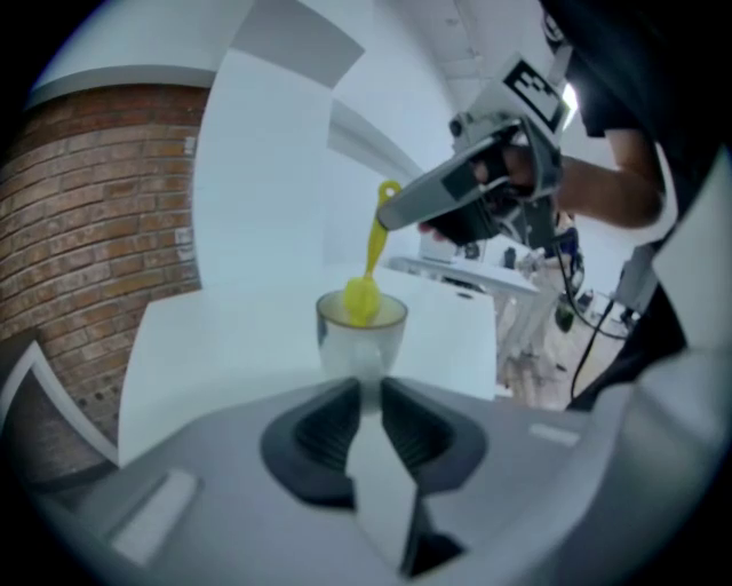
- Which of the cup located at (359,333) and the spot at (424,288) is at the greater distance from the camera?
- the spot at (424,288)
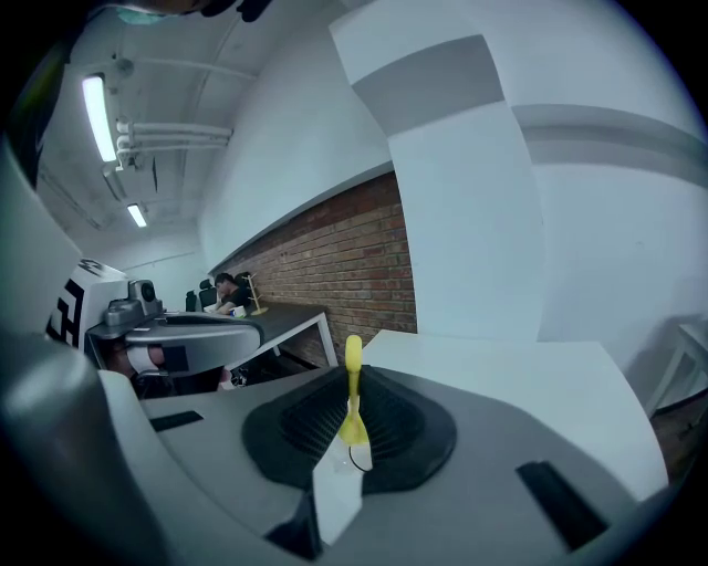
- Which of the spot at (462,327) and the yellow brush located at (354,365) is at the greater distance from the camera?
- the spot at (462,327)
